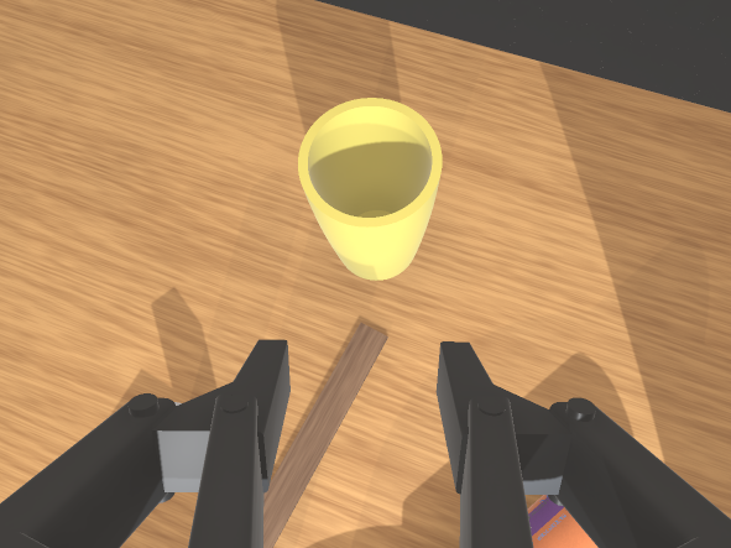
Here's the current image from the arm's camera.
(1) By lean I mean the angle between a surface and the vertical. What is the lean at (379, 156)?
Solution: 4 deg
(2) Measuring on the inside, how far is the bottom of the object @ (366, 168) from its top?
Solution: 11 centimetres
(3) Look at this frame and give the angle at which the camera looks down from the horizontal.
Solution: 72 deg
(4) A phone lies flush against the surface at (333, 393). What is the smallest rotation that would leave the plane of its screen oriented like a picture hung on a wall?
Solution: 90 deg
